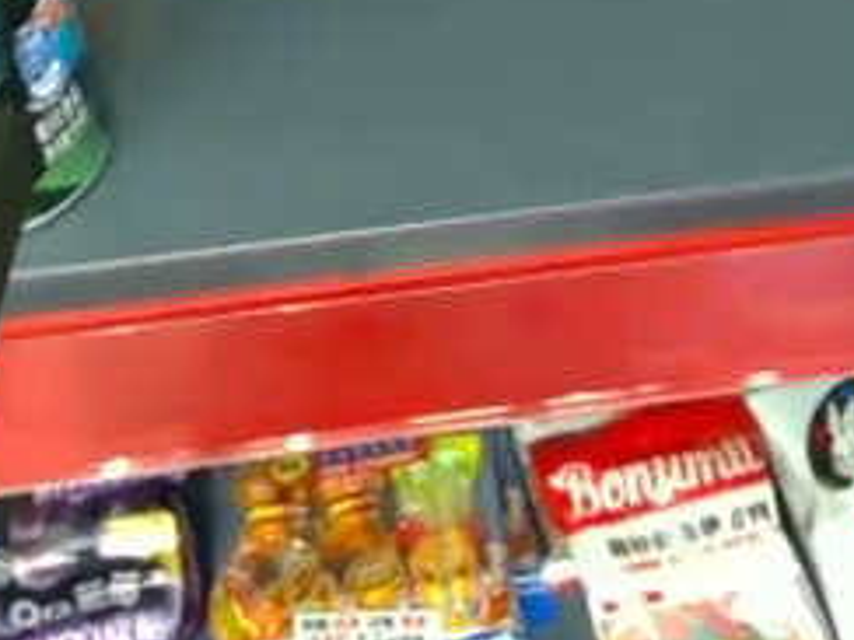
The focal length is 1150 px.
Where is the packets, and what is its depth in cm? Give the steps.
Pixel: (680, 571)
Edges: (589, 604), (793, 540)
Apparent span = sqrt((793 - 589)**2 + (604 - 540)**2) = 214 px
True span ~ 11.0 cm
Depth = focal length * true span / apparent span = 1150 * 11.0 / 214 = 59.1 cm
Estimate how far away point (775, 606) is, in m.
0.580
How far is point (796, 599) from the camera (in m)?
0.582
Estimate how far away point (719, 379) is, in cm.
26.6
